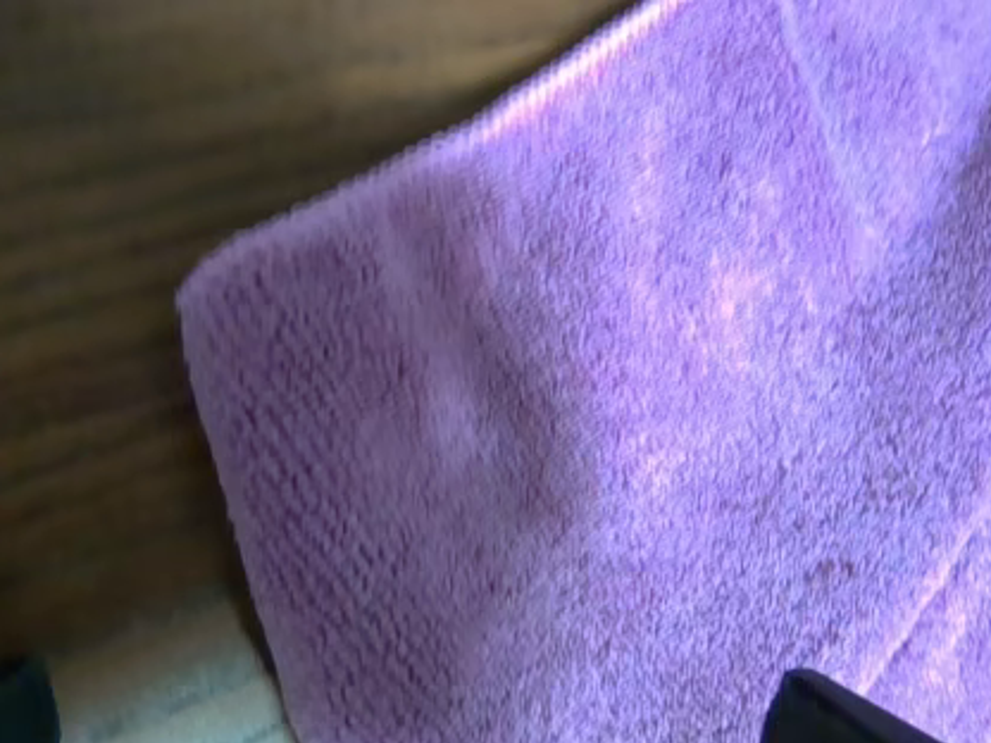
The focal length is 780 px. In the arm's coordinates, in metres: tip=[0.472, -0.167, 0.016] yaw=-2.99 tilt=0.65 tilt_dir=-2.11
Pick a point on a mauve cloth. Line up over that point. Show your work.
Mauve cloth: at (675, 382)
Where the gripper would land: (332, 660)
Offset right in the picture ≈ 0.061 m
Offset up in the picture ≈ 0.044 m
Picture right, in the arm's axes = (cos(yaw), sin(yaw)) = (cos(-2.99), sin(-2.99)) = (-0.989, -0.151)
Picture up, in the arm's axes = (-sin(yaw), cos(yaw)) = (0.151, -0.989)
Move = offset right × picture right + offset up × picture up = 0.061 × (-0.989, -0.151) + 0.044 × (0.151, -0.989) = (-0.054, -0.053) m
Target = tip + move = (0.472, -0.167) + (-0.054, -0.053) = (0.418, -0.220) m
Distance to move = √((-0.054)² + (-0.053)²) = 0.076 m
Lined up before moving (within 0.02 m)? 0.076 ≥ 0.02, so no
